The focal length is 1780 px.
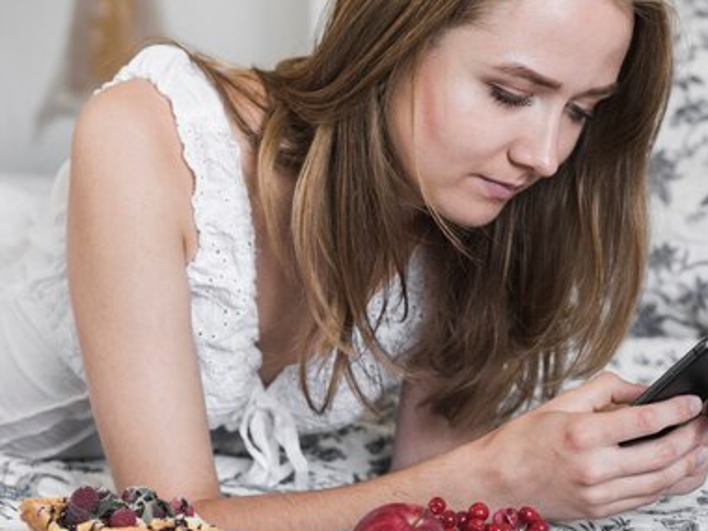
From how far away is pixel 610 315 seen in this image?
1.95 meters

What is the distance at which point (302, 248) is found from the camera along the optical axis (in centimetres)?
176

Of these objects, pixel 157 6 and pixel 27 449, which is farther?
pixel 157 6

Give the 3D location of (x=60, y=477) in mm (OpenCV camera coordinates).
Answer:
(-304, 220, 1831)

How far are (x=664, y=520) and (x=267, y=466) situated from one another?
1.58 feet

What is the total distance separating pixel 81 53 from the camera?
3262 mm

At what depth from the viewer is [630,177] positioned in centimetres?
189

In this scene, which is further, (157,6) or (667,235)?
(157,6)

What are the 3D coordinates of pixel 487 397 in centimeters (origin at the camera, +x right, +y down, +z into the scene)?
(15, 15, 200)

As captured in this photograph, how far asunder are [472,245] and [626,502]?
0.48 m

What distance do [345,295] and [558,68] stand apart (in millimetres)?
342

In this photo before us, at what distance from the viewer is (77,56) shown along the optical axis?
128 inches

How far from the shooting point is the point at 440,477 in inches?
62.5

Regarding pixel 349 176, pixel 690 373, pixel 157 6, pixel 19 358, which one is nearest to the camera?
pixel 690 373

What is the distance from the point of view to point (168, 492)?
1652 millimetres

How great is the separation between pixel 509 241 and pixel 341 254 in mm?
227

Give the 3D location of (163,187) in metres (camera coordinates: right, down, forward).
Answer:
(-0.19, -0.08, 1.74)

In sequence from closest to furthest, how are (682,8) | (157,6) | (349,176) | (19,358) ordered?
(349,176) → (19,358) → (682,8) → (157,6)

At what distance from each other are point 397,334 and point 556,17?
491mm

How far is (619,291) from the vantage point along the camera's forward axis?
1945mm

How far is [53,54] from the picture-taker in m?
3.27

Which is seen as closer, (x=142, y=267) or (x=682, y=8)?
(x=142, y=267)

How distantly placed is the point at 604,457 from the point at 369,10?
1.58 ft
